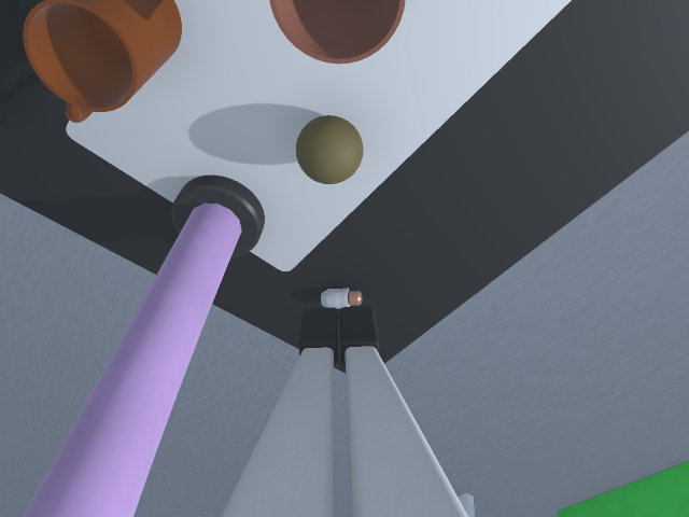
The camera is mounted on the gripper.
distance from camera to the ball at (329, 150) in mm? 426mm
distance from camera to the plug at (340, 297) in mm? 582mm
distance from camera to pixel (609, 294) in mm? 1682mm
distance from camera to pixel (377, 89) in mm? 444mm
distance from camera to the mug at (97, 51) in mm? 430mm
